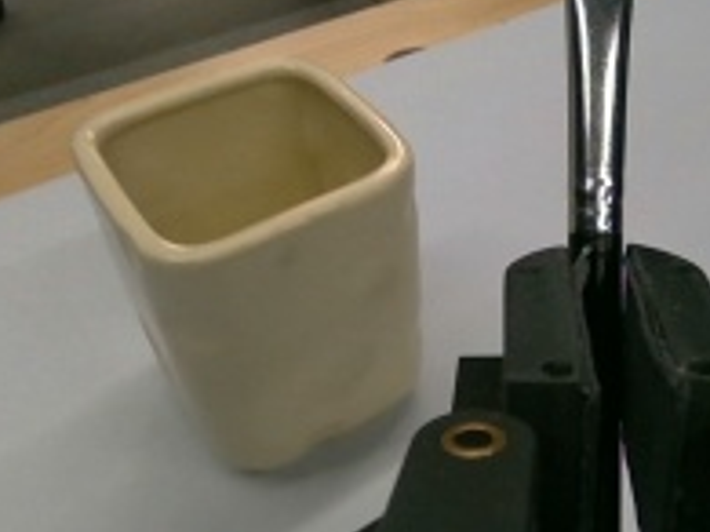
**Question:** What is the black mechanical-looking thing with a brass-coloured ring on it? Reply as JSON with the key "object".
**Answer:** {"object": "robot gripper"}

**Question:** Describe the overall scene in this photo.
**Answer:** A cream, square-shaped ceramic cup stands empty on a pale surface with a light wooden edge behind it. On the right, black gripper jaws hold a thin upright object with a shiny metal section. The area beyond the wooden edge is dark grey.

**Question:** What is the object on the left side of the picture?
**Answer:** It is an empty cream-coloured cup with a square, rounded-corner rim.

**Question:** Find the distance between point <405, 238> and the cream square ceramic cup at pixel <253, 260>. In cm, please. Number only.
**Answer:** 5.1

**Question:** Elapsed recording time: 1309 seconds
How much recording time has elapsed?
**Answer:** The elapsed recording time is 1309 seconds.

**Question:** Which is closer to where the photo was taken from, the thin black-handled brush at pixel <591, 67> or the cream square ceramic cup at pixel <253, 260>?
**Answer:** thin black-handled brush

